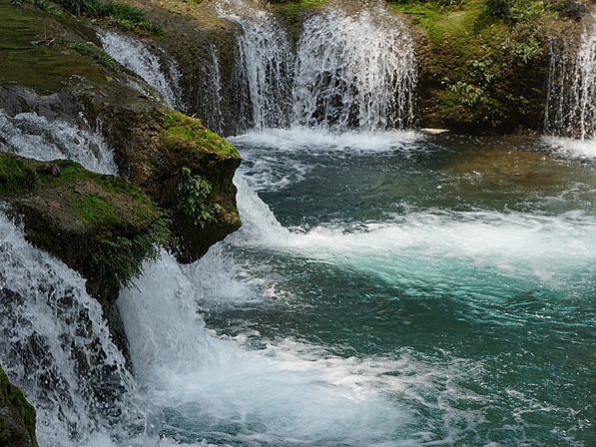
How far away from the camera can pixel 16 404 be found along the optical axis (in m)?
5.43

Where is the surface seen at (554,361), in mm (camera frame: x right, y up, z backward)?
(2144, -1155, -8663)

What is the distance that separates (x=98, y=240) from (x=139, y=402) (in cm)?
129

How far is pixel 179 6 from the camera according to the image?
1591 cm

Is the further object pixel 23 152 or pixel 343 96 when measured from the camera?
pixel 343 96

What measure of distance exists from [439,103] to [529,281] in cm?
663

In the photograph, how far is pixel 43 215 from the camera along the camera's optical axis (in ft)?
23.5

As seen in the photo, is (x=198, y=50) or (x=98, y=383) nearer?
(x=98, y=383)

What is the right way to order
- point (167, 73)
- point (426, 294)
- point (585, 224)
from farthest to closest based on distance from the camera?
point (167, 73) → point (585, 224) → point (426, 294)

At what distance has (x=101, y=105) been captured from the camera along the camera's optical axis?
30.9 feet

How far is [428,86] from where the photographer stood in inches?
648

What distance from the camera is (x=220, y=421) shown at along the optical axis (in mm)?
7596

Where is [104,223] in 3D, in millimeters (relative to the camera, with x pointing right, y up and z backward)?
(-1372, -4, -7390)

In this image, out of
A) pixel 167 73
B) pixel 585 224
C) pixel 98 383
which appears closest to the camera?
pixel 98 383

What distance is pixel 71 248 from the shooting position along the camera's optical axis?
720cm

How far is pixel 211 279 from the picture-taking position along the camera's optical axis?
1001cm

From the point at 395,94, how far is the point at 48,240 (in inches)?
397

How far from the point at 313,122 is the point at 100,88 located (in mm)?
6902

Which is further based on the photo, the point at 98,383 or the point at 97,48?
the point at 97,48

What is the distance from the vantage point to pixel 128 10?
48.4 feet

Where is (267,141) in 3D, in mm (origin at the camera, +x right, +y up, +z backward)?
(-464, 1236, -15630)

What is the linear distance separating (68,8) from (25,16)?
3.12ft

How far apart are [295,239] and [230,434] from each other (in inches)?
169
